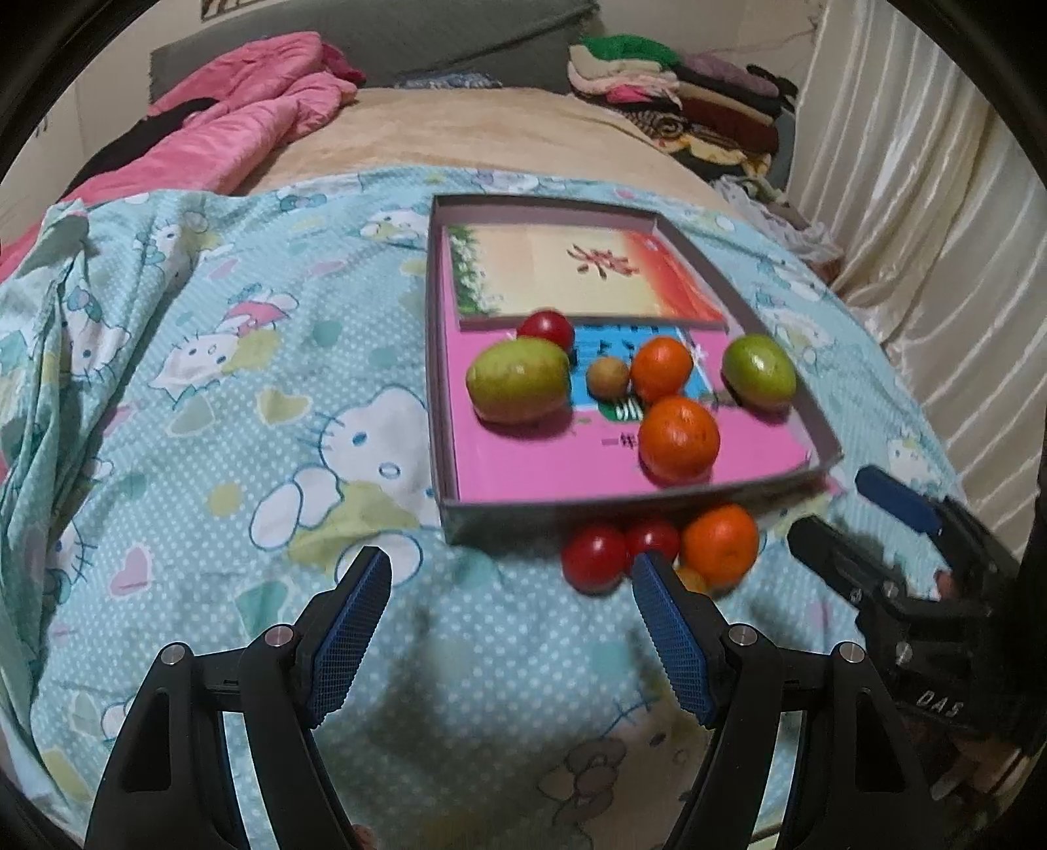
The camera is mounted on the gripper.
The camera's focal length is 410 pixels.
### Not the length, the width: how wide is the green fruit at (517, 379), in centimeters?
4.8 centimeters

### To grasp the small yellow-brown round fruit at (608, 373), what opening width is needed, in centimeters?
2.3 centimeters

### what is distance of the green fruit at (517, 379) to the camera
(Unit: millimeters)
176 millimeters

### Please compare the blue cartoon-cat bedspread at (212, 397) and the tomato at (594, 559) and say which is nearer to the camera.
the tomato

